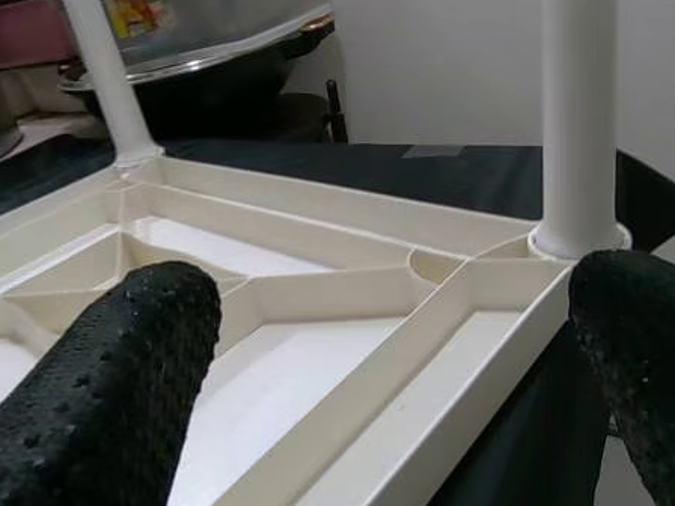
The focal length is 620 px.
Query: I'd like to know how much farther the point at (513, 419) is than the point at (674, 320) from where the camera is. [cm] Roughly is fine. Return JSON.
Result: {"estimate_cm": 21}
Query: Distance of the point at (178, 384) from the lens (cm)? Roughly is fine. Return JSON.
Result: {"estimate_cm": 8}
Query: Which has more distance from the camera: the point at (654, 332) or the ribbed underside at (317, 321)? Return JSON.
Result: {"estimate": "ribbed underside at (317, 321)"}
